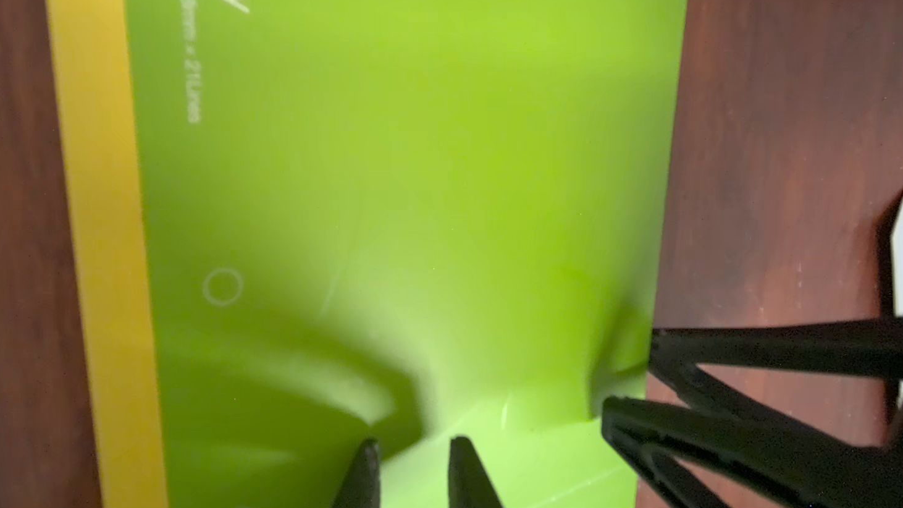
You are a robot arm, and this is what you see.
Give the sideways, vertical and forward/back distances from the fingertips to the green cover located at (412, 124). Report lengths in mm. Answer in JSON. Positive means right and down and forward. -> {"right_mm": -2, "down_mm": -63, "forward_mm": 29}
